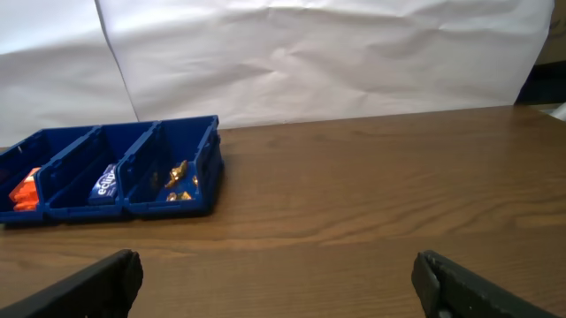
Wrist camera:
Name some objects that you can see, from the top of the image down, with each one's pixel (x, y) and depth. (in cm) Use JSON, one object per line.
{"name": "white paper sheet", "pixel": [242, 62], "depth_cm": 55.2}
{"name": "white paper sheet", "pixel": [58, 68], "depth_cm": 54.8}
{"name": "blue plastic bin", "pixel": [35, 150], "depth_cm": 45.1}
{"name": "gold wrapped candy", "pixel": [177, 173], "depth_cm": 45.8}
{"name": "blue plastic bin", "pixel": [142, 174], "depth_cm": 39.4}
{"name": "blue plastic bin", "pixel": [65, 184], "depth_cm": 38.3}
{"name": "blue gum pack", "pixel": [104, 191], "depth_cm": 36.9}
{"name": "gold wrapped candy", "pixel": [184, 195], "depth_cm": 41.4}
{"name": "orange snack package", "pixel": [25, 196], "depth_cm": 38.6}

